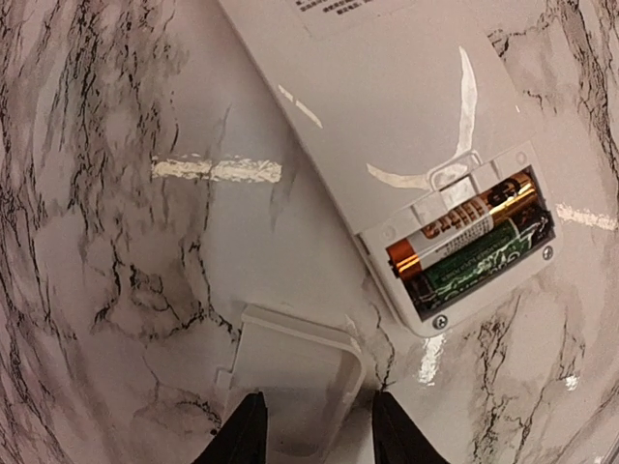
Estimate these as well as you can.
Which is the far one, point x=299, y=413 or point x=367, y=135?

point x=299, y=413

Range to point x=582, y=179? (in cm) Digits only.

8.3

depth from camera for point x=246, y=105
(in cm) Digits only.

8.2

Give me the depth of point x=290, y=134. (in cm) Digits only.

8.3

